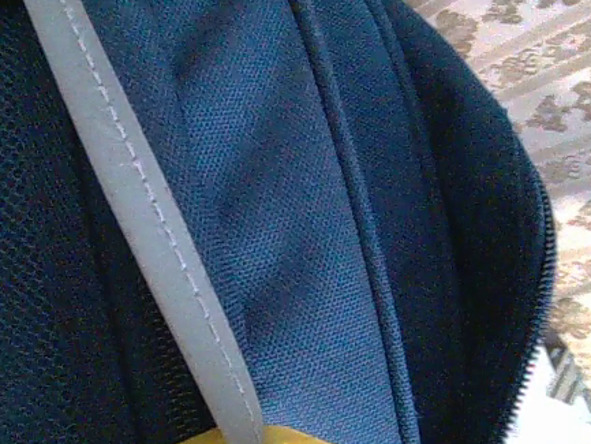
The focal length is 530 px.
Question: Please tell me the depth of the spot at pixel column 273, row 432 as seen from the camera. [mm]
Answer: 81 millimetres

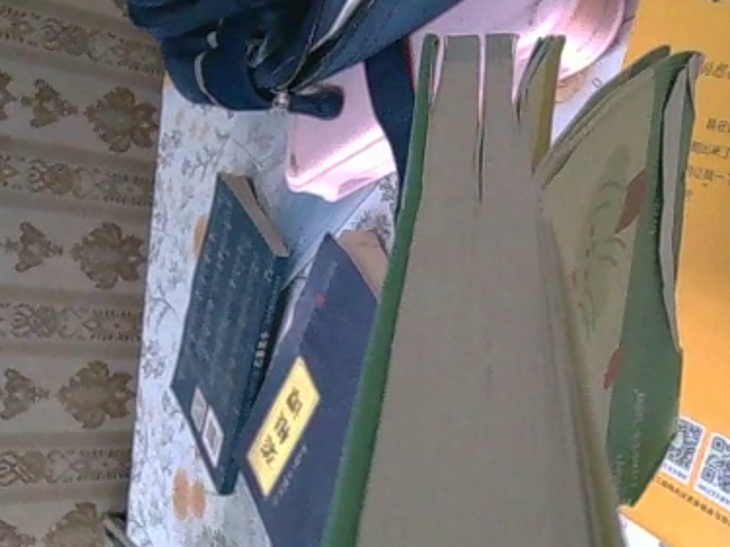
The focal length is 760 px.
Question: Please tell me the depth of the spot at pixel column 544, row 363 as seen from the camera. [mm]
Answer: 68 millimetres

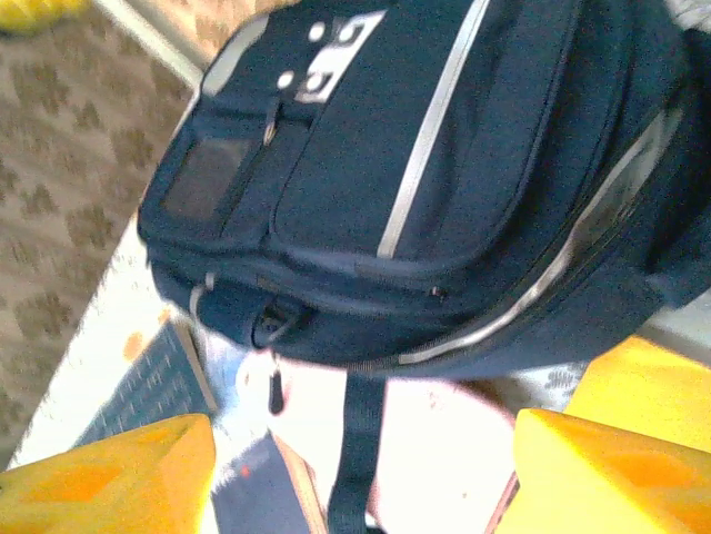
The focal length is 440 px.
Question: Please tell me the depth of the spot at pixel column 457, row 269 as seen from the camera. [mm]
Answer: 220 millimetres

